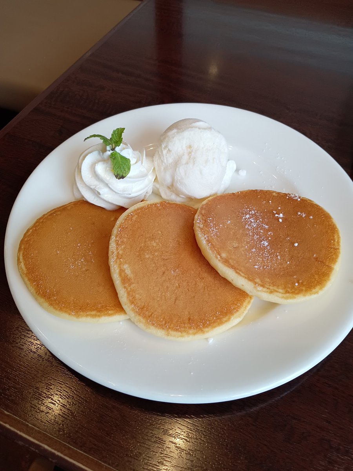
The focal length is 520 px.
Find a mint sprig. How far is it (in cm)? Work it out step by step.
Pixel: (115, 155)
Edges: (111, 132), (124, 177)
Apparent size = sqrt((124 - 111)^2 + (177 - 132)^2) = 47 px
Actual size: about 3.3 cm
Depth = focal length * actual size / apparent size = 520 * 3.3 / 47 = 36.5 cm
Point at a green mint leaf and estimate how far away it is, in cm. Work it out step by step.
Pixel: (120, 165)
Edges: (114, 150), (124, 177)
Apparent size = sqrt((124 - 114)^2 + (177 - 150)^2) = 29 px
Actual size: about 2.0 cm
Depth = focal length * actual size / apparent size = 520 * 2.0 / 29 = 35.9 cm
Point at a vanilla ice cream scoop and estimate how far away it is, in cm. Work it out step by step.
Pixel: (192, 162)
Edges: (181, 202), (202, 121)
Apparent size = sqrt((202 - 181)^2 + (202 - 121)^2) = 84 px
Actual size: about 6.2 cm
Depth = focal length * actual size / apparent size = 520 * 6.2 / 84 = 38.4 cm
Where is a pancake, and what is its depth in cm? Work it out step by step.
Pixel: (270, 243)
Edges: (195, 218), (336, 266)
Apparent size = sqrt((336 - 195)^2 + (266 - 218)^2) = 149 px
Actual size: about 9.7 cm
Depth = focal length * actual size / apparent size = 520 * 9.7 / 149 = 33.9 cm
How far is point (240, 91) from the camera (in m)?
0.48
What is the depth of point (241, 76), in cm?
49.1
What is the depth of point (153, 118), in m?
0.43
